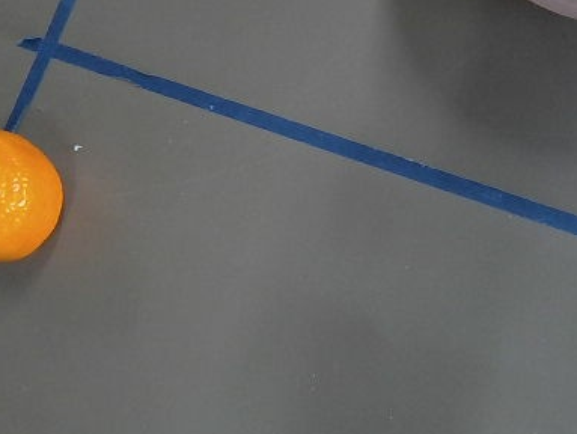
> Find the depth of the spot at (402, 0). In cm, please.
Maybe 39.2 cm.
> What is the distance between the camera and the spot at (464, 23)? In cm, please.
The depth is 38.2 cm.
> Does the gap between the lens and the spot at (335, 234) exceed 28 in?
no
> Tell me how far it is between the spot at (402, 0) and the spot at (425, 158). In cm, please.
About 9.4 cm.
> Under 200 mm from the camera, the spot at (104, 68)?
no
